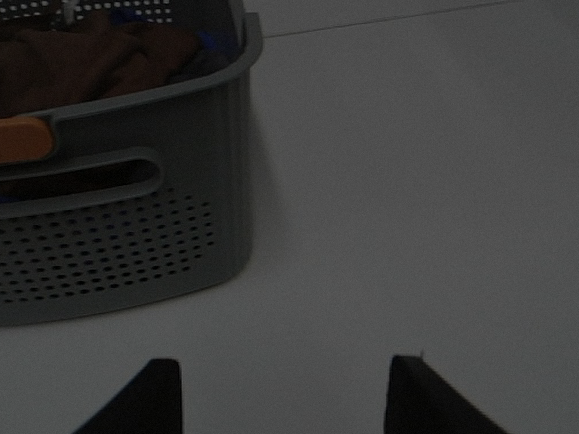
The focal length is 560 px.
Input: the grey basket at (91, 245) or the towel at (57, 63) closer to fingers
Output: Weighing the grey basket at (91, 245) against the towel at (57, 63), the one closer to the hand is the grey basket.
